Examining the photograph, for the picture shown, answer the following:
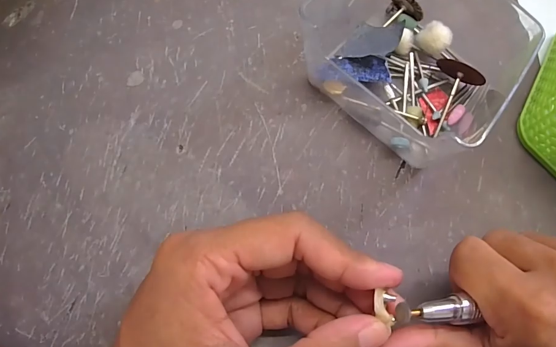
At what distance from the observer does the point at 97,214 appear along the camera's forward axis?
189 millimetres

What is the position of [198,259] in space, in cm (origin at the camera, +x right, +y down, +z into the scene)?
(-2.7, 2.9, 12.2)

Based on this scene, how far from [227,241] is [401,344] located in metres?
0.078

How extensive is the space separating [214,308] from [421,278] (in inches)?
4.40

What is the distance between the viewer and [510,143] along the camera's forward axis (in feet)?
0.649

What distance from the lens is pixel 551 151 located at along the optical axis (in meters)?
0.180

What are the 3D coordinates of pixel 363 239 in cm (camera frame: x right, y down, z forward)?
(4.3, 3.4, 18.6)

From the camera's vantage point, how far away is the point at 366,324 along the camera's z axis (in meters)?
0.122

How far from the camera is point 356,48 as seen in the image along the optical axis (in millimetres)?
201

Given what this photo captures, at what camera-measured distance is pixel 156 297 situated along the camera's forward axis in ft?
0.388

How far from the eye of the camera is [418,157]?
19.4 centimetres

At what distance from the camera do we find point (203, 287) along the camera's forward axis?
12.0 centimetres

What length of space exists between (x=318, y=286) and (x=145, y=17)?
19.4 cm

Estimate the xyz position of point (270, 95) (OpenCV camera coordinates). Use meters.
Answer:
(-0.005, -0.043, 0.206)

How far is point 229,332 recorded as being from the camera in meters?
0.124
